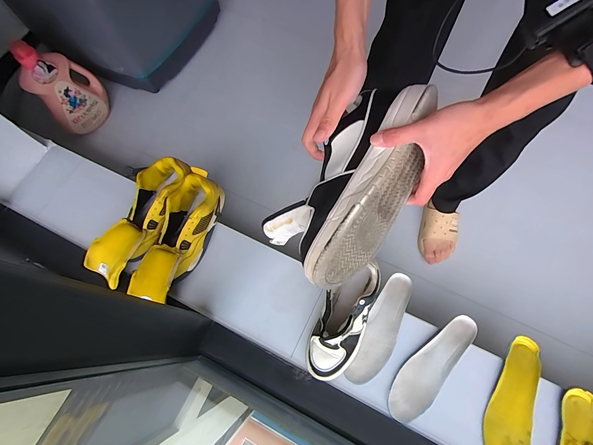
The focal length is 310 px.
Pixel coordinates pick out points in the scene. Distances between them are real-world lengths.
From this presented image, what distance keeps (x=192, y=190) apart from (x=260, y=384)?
485mm

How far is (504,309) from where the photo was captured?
132.9 cm

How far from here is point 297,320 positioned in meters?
0.738

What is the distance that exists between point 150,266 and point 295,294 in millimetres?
348

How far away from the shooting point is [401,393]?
0.667m

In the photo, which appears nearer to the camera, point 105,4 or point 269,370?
point 269,370

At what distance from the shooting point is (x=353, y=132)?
1.299 feet

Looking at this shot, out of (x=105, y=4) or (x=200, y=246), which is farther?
(x=105, y=4)

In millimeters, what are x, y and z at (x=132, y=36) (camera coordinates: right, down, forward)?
(-523, -592, 993)

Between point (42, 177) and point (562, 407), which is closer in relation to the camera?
point (562, 407)

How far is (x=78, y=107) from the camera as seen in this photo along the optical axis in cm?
105.0

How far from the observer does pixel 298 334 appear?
28.64 inches

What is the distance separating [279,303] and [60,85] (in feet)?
3.132

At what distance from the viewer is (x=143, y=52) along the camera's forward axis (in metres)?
1.047

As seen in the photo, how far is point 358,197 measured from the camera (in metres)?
0.337

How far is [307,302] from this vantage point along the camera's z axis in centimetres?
75.1

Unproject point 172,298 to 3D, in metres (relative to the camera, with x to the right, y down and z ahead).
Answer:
(-0.287, 0.177, 0.723)

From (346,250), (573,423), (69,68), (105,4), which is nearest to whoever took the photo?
(346,250)

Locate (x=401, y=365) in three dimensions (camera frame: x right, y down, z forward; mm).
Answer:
(234, 321, 699)

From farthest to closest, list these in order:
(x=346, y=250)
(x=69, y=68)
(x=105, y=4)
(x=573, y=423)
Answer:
(x=69, y=68) → (x=105, y=4) → (x=573, y=423) → (x=346, y=250)

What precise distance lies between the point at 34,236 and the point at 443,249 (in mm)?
1167

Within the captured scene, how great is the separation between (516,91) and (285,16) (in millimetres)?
1752

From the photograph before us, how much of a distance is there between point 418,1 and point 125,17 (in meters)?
0.901
